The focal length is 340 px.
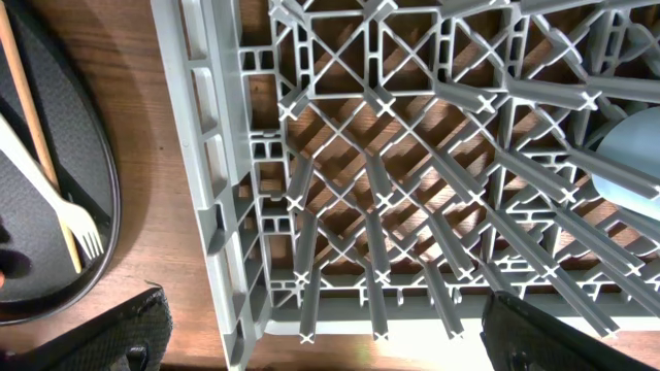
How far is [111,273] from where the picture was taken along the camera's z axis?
34.0 cm

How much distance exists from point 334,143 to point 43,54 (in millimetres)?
238

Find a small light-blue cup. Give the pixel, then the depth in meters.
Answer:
[631, 155], 0.222 meters

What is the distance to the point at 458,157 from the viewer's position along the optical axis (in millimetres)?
278

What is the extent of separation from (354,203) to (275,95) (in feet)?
0.354

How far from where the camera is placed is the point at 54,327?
0.373 meters

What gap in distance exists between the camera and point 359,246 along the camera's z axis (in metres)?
0.315

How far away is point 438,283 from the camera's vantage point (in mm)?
279

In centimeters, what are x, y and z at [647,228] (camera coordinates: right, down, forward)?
(24.9, 3.4, 25.8)

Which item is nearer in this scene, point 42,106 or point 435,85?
point 435,85

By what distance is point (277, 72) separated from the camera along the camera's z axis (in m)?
0.245

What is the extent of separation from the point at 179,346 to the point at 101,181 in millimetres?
204

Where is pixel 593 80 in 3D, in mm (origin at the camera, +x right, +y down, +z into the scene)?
(187, -73, 233)

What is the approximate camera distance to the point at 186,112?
0.576 feet

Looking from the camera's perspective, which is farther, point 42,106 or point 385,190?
point 42,106

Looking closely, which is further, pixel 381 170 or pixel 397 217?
pixel 397 217

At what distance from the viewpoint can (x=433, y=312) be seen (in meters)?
0.311

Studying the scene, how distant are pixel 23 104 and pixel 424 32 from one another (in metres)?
0.321
